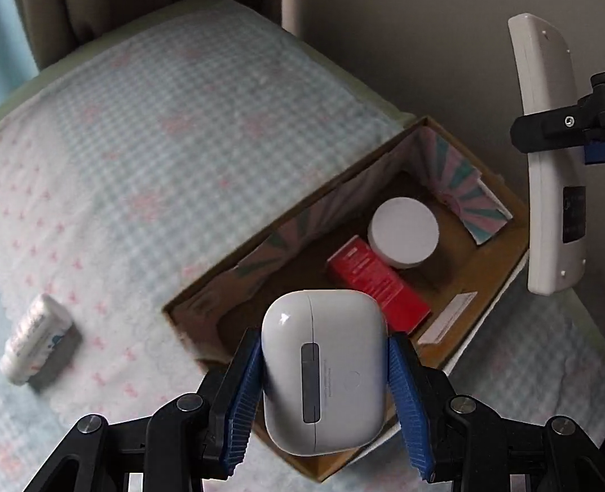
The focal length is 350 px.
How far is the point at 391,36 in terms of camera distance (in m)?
0.565

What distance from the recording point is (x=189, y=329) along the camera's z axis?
251mm

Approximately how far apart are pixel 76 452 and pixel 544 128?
0.197 meters

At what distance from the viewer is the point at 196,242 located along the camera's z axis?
36.0 centimetres

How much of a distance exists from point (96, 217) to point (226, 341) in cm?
21.6

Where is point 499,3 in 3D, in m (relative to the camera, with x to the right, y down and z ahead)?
(0.283, -0.364, 0.359)

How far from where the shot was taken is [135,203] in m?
0.370

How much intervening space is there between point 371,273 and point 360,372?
0.733 feet

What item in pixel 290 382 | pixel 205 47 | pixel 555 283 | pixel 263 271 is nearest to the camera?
pixel 290 382

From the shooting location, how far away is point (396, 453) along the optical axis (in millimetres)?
291

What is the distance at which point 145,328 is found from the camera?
0.323 m

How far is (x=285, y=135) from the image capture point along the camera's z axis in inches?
16.69

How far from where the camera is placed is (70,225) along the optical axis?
1.157 feet

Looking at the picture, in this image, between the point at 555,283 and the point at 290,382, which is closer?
the point at 290,382

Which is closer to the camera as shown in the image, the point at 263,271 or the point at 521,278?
the point at 263,271

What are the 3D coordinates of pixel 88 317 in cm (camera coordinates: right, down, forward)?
(-23.3, 7.6, 31.8)

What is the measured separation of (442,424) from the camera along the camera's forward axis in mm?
65

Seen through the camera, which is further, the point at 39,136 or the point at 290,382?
the point at 39,136

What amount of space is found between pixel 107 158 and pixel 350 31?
1.782 ft

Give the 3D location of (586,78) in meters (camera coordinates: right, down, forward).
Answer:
(0.395, -0.243, 0.325)

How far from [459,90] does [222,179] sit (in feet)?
1.445

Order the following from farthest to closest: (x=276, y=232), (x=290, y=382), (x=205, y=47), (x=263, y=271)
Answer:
(x=205, y=47)
(x=263, y=271)
(x=276, y=232)
(x=290, y=382)

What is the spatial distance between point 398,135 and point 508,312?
9.54 inches
